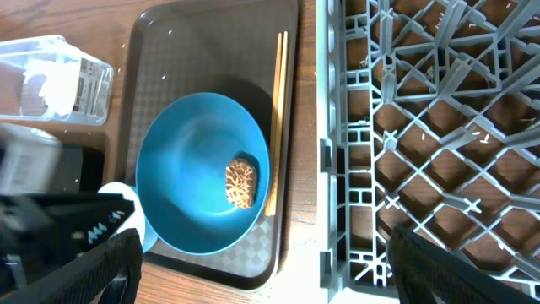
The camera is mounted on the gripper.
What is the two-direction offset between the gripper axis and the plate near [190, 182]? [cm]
Left 11.5 centimeters / down 13.8 centimeters
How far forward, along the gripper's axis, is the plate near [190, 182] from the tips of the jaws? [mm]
Approximately 272 millimeters
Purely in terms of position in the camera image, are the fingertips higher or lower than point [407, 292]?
Higher
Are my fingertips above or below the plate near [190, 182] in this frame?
Below
